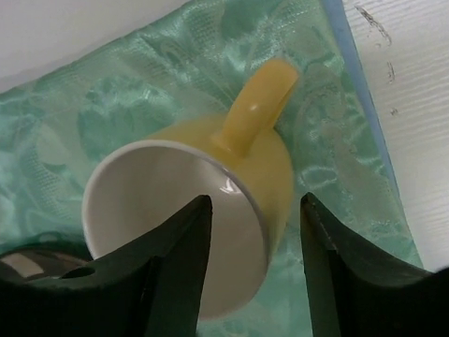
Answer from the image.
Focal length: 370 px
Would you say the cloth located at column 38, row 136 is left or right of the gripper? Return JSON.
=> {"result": "left"}
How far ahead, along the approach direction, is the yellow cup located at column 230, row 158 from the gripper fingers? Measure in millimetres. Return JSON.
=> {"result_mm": 7}
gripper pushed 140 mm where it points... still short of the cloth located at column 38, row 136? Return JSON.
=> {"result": false}
